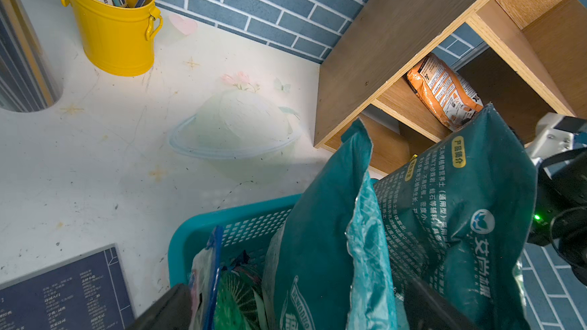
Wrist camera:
gripper lateral delta to the bag at pixel (458, 199): 5.0 in right
gripper lateral delta to the basket at pixel (251, 223): 2.4 in left
forward reach from the jaw tips to the bag at pixel (458, 199): 3.2 in
the basket at pixel (251, 223) z distance from camera: 11.2 in
